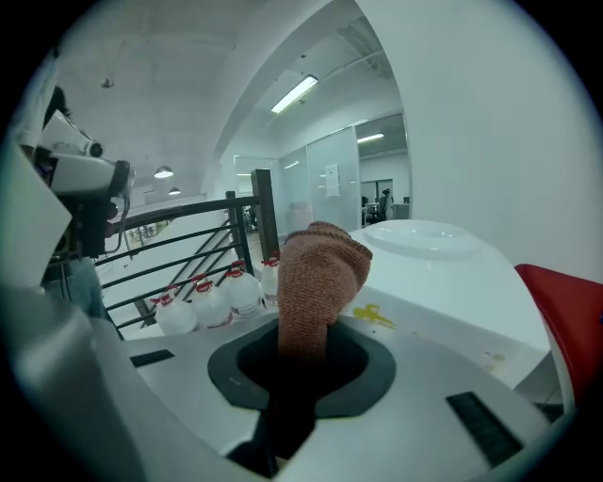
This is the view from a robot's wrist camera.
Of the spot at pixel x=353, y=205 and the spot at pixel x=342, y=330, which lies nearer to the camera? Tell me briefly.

It looks like the spot at pixel x=342, y=330 is nearer.

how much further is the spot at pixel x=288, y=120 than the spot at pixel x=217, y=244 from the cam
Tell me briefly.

About 0.9 metres.

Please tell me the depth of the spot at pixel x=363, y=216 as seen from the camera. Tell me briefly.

Its depth is about 3.1 metres.

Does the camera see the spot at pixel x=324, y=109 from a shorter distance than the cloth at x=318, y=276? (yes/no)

No

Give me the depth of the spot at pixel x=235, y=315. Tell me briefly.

The spot at pixel x=235, y=315 sits about 0.9 metres away.

